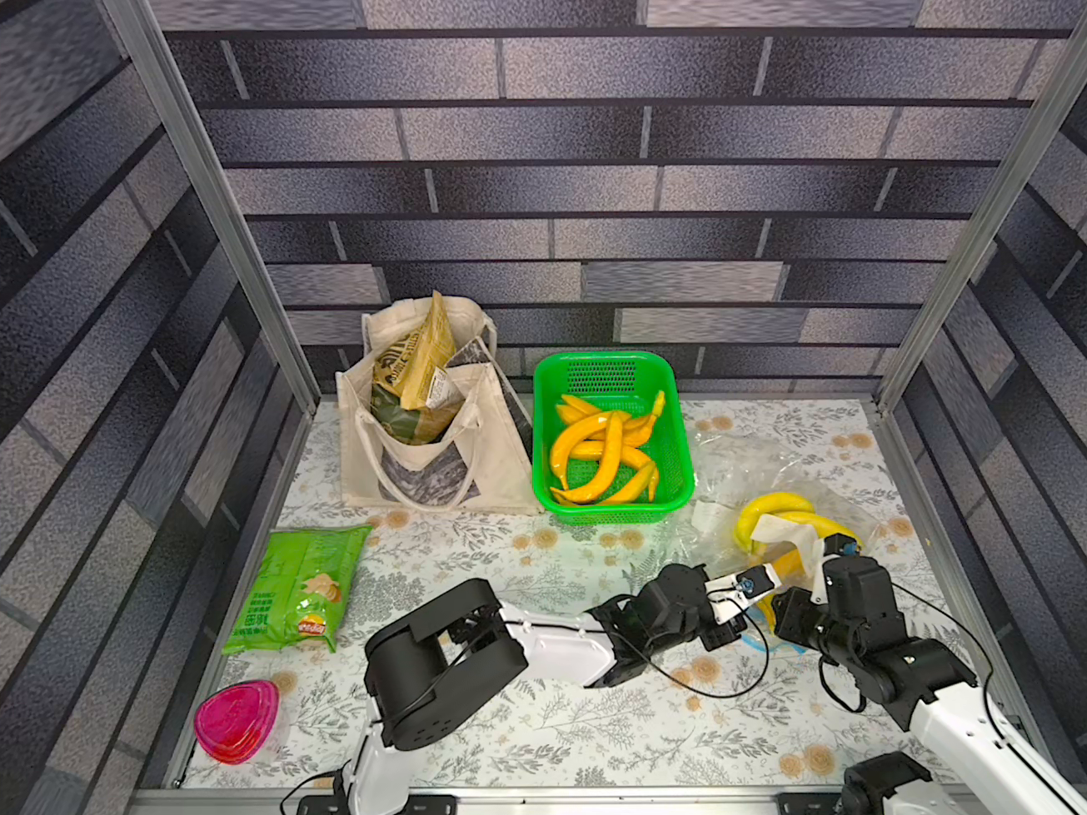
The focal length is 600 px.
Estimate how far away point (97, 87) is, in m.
0.707
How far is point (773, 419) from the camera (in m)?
1.205
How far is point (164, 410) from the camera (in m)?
0.824
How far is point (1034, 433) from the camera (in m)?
0.877
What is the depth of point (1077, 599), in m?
0.801
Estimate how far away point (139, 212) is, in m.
0.780
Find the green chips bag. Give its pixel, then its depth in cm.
(301, 583), 90.4 cm
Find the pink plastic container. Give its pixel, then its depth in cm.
(234, 721), 74.0 cm
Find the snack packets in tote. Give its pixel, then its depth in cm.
(406, 365), 95.2 cm
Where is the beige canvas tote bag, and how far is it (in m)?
(479, 459), 0.920 m
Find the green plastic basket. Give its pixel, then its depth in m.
(620, 382), 1.215 m
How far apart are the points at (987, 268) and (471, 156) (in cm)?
84.1
